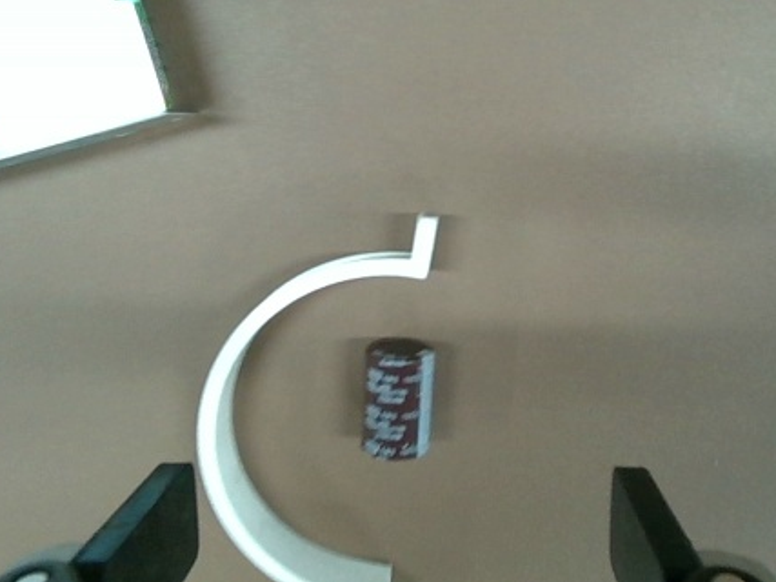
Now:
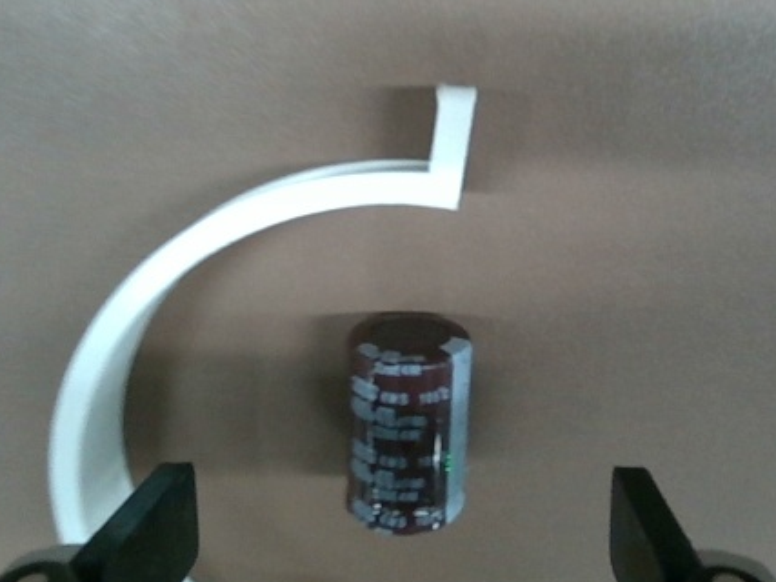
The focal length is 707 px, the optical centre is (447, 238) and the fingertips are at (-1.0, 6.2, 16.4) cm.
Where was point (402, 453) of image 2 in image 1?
[394, 411]
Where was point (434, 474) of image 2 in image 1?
[411, 423]
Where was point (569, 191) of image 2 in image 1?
[493, 270]
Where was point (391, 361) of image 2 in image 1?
[389, 358]
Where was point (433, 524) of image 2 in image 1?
[411, 454]
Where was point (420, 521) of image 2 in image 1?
[403, 451]
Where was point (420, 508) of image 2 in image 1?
[403, 444]
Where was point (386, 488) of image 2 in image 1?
[384, 432]
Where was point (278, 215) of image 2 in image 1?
[330, 281]
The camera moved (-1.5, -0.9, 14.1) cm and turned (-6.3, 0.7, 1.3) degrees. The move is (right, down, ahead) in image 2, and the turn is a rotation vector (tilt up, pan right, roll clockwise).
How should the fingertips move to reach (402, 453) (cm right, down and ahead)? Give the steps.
Same point in image 1: (394, 411)
Lens distortion: small
Corrected for the turn = (394, 411) rotated by (6.3, -0.7, -1.3) degrees = (389, 332)
Disparity in y = 332 - 453 = -121 px
Pixels from centre = 332 - 238 = 94 px
Depth = (focal length · move down - pixels from centre · move ahead) / disparity = (707 · (-0.9) - 94 · 14.1) / (-121) = (-636.3 - 1325.4) / (-121) = -1961.7 / (-121) = 16.2 cm
Right of the camera = (x - centre x) · depth / focal length = (402 - 447) · 16.2 / 707 = -1.0 cm
Down from the camera = (y - centre y) · depth / focal length = (453 - 238) · 16.2 / 707 = 4.9 cm
Offset = (right, down, depth) - fingertips = (-1.0, 4.9, 16.2) - (-1.0, 6.2, 16.4) = (0.0, -1.3, -0.2) cm
Would the fingertips close on that exact spot? maybe
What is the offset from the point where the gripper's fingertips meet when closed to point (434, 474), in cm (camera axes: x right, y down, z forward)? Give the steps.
Same point in image 1: (411, 423)
Lens distortion: small
Corrected for the turn = (411, 423) rotated by (6.3, -0.7, -1.3) degrees = (406, 343)
Disparity in y = 343 - 474 = -131 px
Pixels from centre = 343 - 238 = 105 px
Depth = (focal length · move down - pixels from centre · move ahead) / disparity = (707 · (-0.9) - 105 · 14.1) / (-131) = (-636.3 - 1480.5) / (-131) = -2116.8 / (-131) = 16.2 cm
Right of the camera = (x - centre x) · depth / focal length = (434 - 447) · 16.2 / 707 = -0.3 cm
Down from the camera = (y - centre y) · depth / focal length = (474 - 238) · 16.2 / 707 = 5.4 cm
Offset = (right, down, depth) - fingertips = (-0.3, 5.4, 16.2) - (-1.0, 6.2, 16.4) = (0.7, -0.8, -0.2) cm
Would the fingertips close on that exact spot? yes
